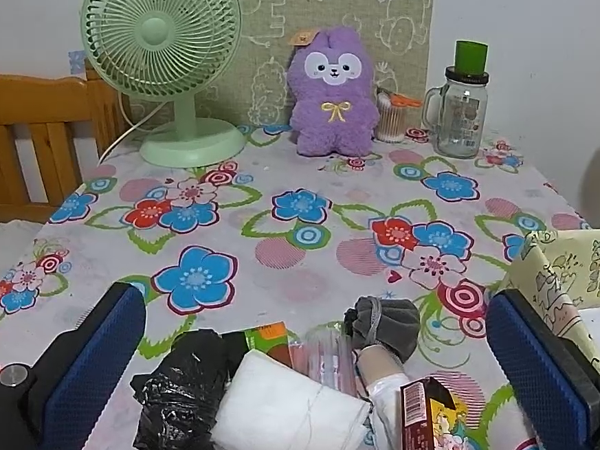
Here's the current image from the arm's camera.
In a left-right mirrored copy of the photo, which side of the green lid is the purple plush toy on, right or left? right
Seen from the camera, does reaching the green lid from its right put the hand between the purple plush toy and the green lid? no
